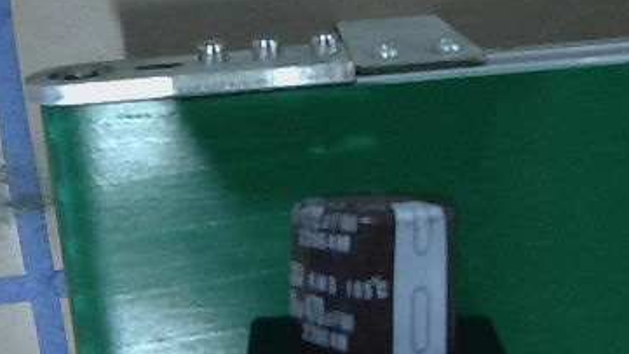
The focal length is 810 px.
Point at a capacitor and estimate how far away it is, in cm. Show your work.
Pixel: (373, 311)
Opposite edges: (298, 343), (451, 345)
Size in pixels = √((451 - 298)² + (345 - 343)²) = 153 px
Physical size ≈ 2.6 cm
Distance from the camera = focal length × physical size / size in pixels = 810 × 2.6 / 153 = 13.8 cm
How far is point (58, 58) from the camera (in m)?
0.266
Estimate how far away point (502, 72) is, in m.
0.202
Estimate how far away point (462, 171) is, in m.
0.212
